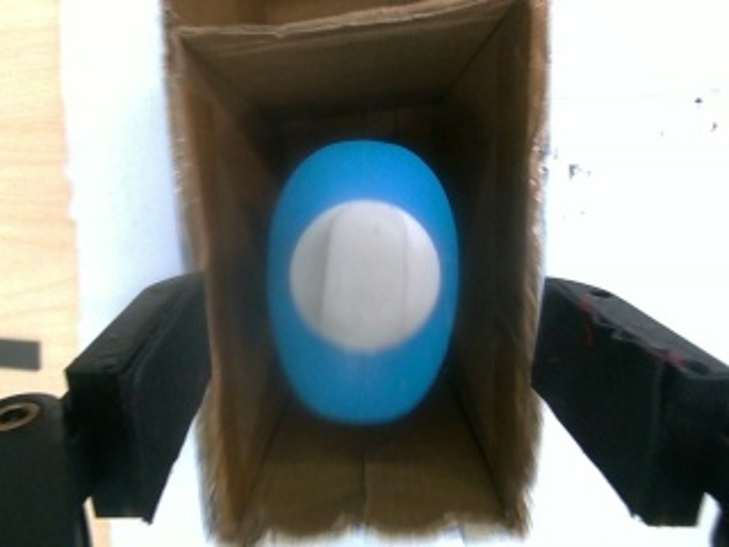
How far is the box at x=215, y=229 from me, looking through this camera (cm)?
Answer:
The box at x=215, y=229 sits about 15cm away.
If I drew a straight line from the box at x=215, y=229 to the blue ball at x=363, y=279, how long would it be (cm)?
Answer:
It comes to 6cm.
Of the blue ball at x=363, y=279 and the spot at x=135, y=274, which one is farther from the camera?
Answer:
I think the spot at x=135, y=274.
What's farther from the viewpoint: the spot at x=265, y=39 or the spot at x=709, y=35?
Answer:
The spot at x=709, y=35, it's more distant.
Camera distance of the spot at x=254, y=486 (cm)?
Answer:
It's roughly 16cm from the lens.
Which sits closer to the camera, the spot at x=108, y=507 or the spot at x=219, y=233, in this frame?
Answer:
The spot at x=108, y=507 is the nearer one.
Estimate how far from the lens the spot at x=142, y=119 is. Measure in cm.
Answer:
Its depth is about 30cm.
